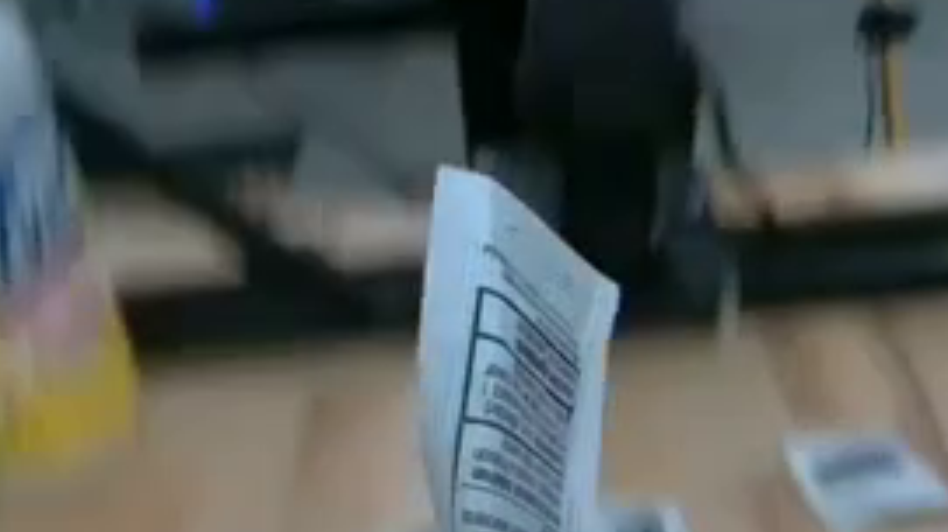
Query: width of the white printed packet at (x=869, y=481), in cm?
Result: 5.3 cm.
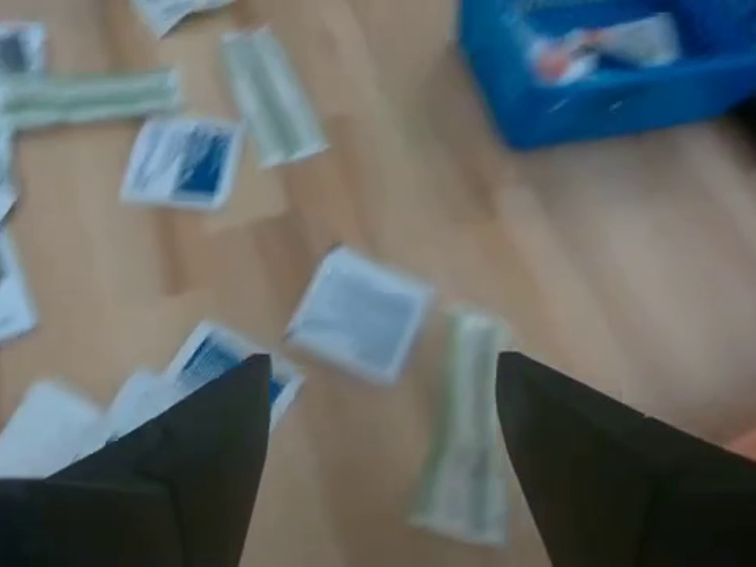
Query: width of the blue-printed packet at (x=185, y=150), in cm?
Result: 5.1 cm.
